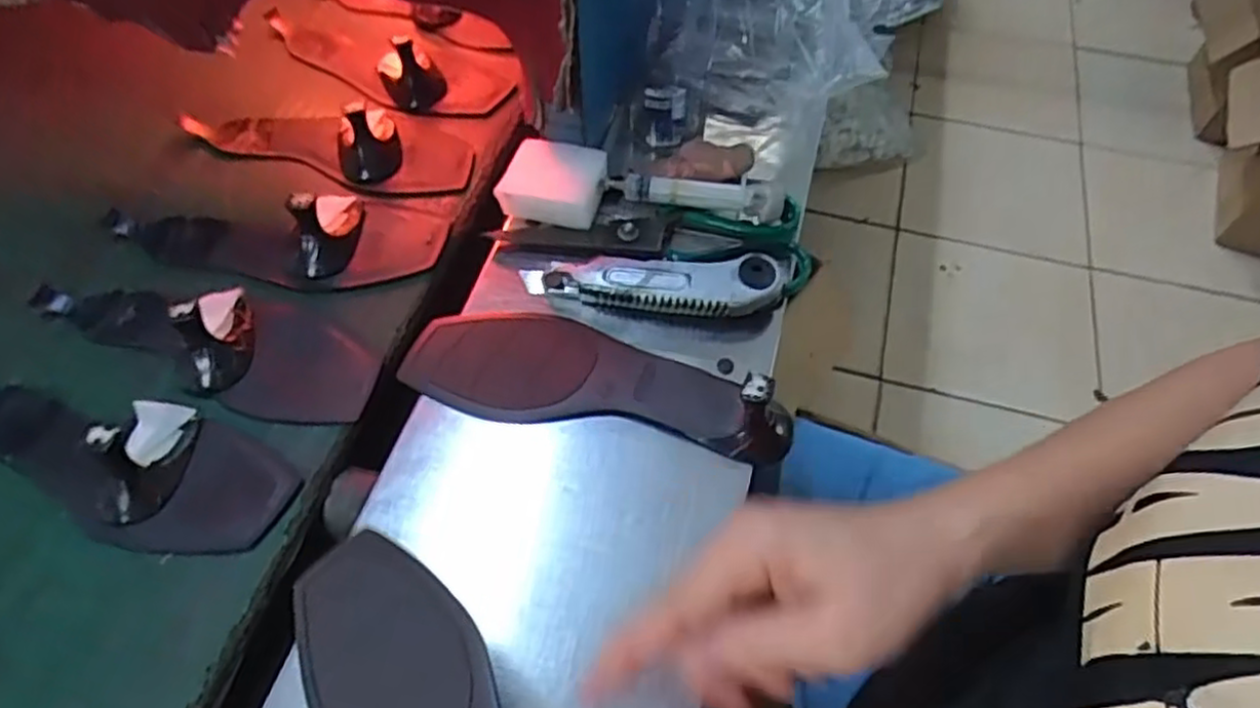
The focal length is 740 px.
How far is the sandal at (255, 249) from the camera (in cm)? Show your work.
Edges: (102, 221), (444, 247)
True size across the view ≈ 23.6 cm
Size in pixels = √((444 - 102)² + (247 - 221)²) = 343 px
Depth = focal length · true size / size in pixels = 740 · 23.6 / 343 = 50.9 cm
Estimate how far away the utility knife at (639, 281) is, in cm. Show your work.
Edges: (529, 289), (785, 284)
True size across the view ≈ 16.0 cm
Size in pixels = √((785 - 529)² + (289 - 284)²) = 256 px
Depth = focal length · true size / size in pixels = 740 · 16.0 / 256 = 46.2 cm
